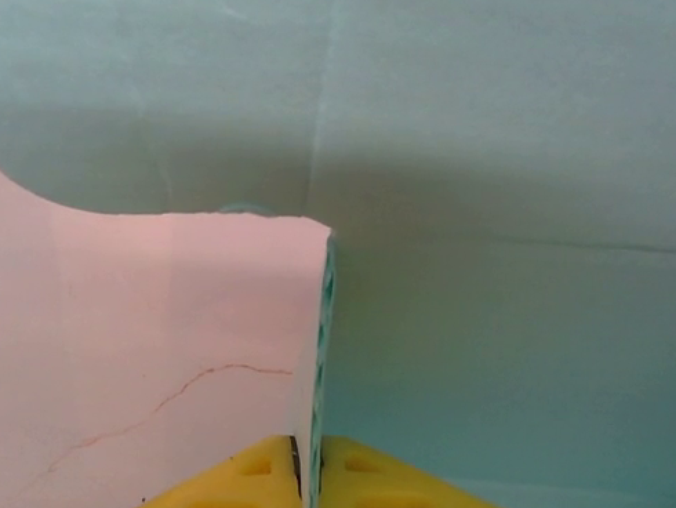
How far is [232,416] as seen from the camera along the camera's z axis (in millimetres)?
189

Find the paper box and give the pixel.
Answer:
(526, 214)

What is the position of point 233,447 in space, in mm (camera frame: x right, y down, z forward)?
(-35, 66, 180)

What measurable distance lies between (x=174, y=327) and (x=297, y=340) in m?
0.050

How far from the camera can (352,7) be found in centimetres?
5.1

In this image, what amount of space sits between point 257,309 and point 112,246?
74 millimetres

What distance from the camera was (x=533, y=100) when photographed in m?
0.058

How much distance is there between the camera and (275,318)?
0.231 metres

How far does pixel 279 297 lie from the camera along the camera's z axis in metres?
0.241

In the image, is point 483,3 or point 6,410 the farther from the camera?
point 6,410

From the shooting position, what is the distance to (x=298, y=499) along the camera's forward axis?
0.227 ft

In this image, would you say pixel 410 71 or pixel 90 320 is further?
pixel 90 320

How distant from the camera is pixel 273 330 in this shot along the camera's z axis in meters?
0.226

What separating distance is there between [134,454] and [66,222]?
4.99 inches

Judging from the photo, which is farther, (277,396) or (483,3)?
(277,396)

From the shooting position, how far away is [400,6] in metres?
0.052

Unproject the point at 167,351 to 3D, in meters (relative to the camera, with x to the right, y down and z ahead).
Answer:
(-0.065, 0.037, 0.204)
